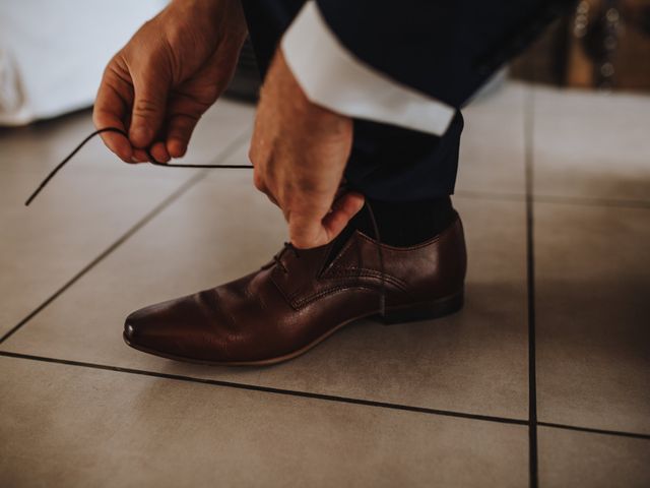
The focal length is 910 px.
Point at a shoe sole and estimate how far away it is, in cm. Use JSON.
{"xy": [384, 319], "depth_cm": 79.2}
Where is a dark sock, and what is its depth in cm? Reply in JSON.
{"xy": [402, 221], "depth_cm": 75.7}
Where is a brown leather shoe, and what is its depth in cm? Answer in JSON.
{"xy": [307, 299], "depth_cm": 74.7}
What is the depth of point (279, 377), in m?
0.73
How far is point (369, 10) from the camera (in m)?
0.57
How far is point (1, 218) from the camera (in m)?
1.04
